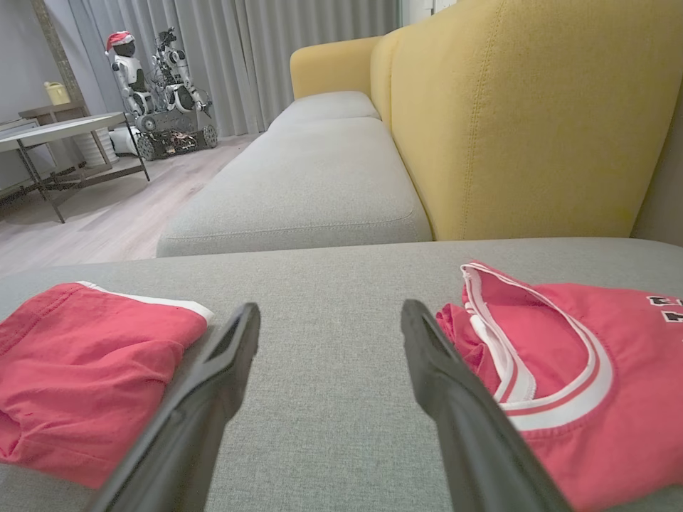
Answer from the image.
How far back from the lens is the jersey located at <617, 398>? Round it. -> 21cm.
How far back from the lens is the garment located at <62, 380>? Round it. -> 23cm.
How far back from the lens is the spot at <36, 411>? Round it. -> 20cm.
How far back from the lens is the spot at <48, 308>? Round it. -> 28cm.
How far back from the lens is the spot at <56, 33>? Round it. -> 280cm.
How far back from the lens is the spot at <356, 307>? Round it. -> 35cm.
